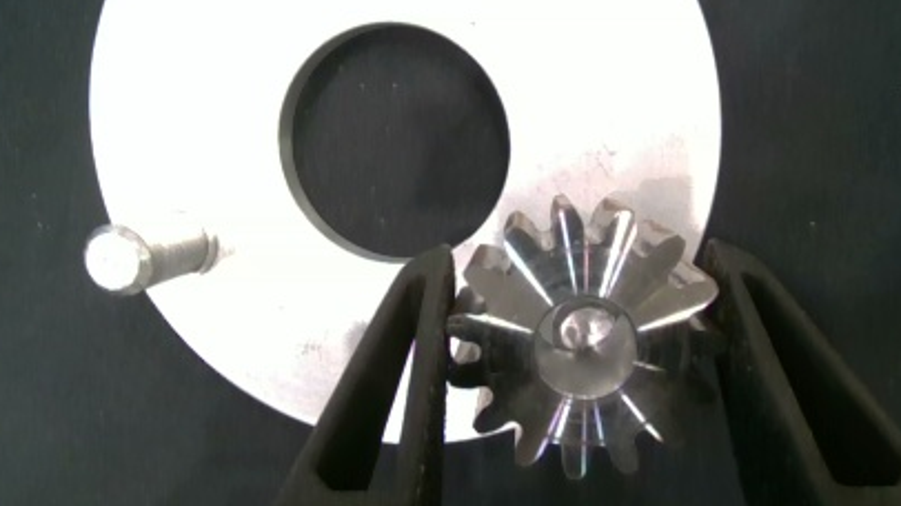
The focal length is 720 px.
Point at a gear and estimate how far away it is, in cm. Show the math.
Position in the image: (584, 298)
Endpoints: (551, 443), (618, 202)
Size in the image = sqrt((618 - 551)^2 + (443 - 202)^2) = 250 px
Actual size ≈ 3.9 cm
Distance from the camera = focal length * actual size / size in the image = 720 * 3.9 / 250 = 11.2 cm
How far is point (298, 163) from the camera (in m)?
0.162
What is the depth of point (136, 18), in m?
0.152
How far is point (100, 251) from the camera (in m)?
0.136
